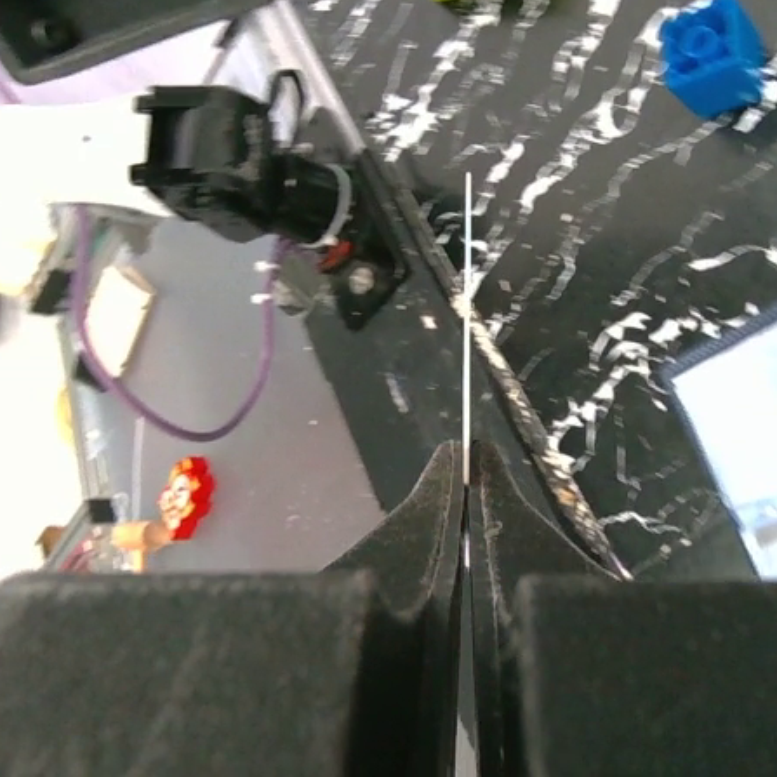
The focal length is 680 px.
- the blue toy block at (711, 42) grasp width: 1.9 inches
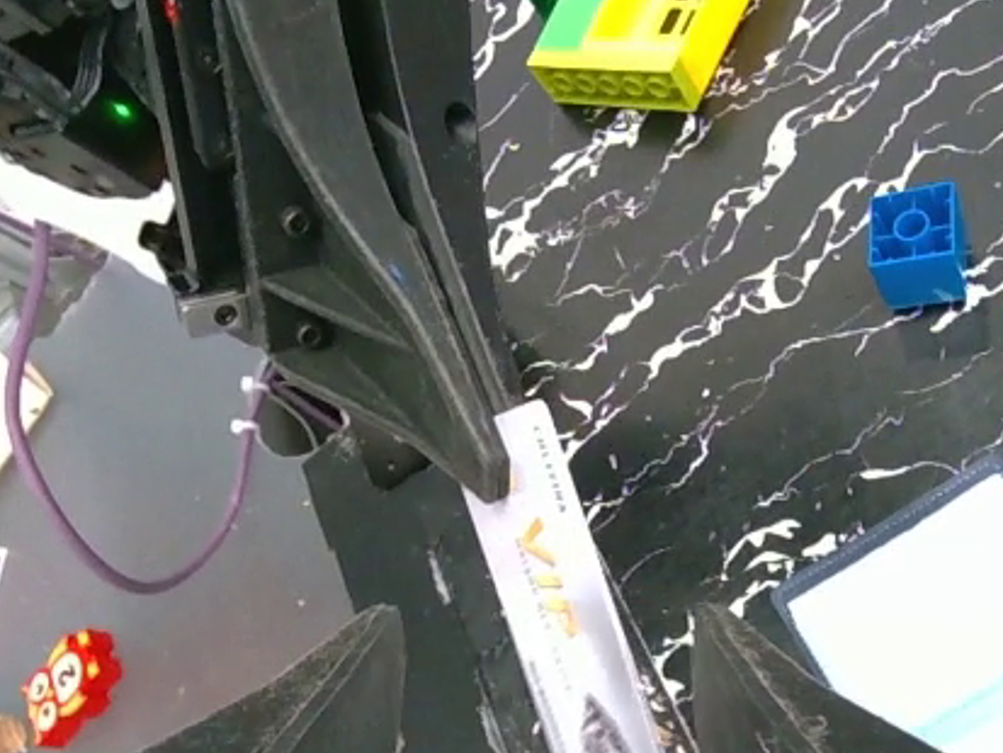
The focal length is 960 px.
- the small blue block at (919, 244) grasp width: 1.4 inches
